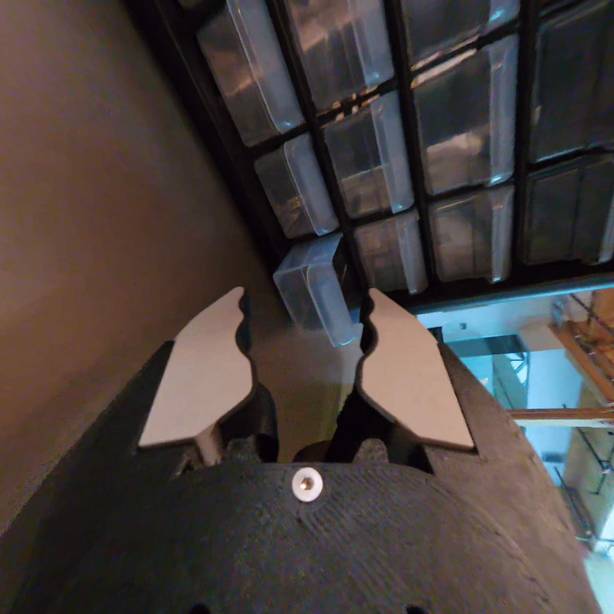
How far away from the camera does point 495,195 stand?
5.29 inches

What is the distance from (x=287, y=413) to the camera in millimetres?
183

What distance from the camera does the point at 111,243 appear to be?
0.309 feet

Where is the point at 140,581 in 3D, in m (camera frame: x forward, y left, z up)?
(0.039, 0.025, -0.041)

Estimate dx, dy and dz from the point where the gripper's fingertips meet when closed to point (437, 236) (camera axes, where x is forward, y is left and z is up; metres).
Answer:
(0.013, -0.081, 0.035)

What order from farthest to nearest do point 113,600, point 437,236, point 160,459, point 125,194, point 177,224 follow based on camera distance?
point 437,236
point 177,224
point 125,194
point 160,459
point 113,600

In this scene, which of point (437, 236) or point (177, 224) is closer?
point (177, 224)

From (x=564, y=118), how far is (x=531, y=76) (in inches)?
0.97

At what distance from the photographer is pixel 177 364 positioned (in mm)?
81

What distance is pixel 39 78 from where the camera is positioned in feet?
0.272

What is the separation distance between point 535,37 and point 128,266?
7.28 inches

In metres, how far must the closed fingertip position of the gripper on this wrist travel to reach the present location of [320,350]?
0.129

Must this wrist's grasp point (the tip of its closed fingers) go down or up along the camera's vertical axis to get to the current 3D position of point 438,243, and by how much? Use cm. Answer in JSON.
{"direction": "up", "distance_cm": 3.1}

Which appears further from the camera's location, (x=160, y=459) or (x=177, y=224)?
(x=177, y=224)

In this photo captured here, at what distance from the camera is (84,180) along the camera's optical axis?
9.0 centimetres

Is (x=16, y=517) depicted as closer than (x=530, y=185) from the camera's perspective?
Yes

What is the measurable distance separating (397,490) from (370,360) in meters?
0.039

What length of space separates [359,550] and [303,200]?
151 mm

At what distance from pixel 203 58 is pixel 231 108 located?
2.2 cm

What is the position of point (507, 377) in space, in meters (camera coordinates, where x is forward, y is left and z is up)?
(4.997, -3.880, -1.361)

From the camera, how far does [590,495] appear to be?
4.535m

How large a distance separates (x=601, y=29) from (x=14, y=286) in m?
0.217

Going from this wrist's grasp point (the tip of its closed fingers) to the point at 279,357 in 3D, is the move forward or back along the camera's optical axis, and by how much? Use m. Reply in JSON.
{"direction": "forward", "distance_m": 0.043}

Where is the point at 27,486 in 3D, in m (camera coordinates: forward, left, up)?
(0.065, 0.071, -0.045)

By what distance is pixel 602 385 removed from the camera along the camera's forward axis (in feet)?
12.243

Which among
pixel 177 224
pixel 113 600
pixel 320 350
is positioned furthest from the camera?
pixel 320 350

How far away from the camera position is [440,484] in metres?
0.050
